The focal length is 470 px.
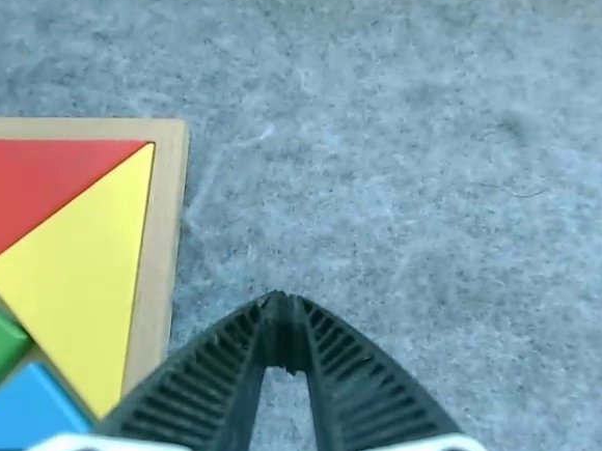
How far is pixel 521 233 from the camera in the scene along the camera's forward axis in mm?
164

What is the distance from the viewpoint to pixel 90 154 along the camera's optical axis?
166 mm

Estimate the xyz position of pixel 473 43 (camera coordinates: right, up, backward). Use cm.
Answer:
(7.3, 7.8, -19.6)

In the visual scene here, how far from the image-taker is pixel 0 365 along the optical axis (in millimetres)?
141

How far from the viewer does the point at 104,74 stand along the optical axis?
189 millimetres

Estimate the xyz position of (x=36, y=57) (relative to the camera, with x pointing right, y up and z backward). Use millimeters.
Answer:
(-106, 68, -191)

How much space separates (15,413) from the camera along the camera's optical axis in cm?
13.7

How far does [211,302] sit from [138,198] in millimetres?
43

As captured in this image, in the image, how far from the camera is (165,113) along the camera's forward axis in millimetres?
183

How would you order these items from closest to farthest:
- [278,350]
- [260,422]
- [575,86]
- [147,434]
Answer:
[147,434]
[278,350]
[260,422]
[575,86]

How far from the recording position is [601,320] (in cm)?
15.3

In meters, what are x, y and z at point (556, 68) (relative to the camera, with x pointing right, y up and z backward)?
(0.107, 0.065, -0.192)

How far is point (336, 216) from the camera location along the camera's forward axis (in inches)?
6.52

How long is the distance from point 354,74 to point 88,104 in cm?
10.5

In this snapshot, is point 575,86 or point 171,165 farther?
point 575,86

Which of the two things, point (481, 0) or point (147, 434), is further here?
point (481, 0)

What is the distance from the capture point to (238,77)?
0.620 ft

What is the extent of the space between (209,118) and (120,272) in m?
0.067

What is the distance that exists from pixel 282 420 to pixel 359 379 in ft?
0.200

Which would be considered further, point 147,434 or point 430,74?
point 430,74

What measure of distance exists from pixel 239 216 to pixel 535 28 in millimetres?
152

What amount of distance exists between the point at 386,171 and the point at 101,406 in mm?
120

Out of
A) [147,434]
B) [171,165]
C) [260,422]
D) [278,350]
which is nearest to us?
[147,434]
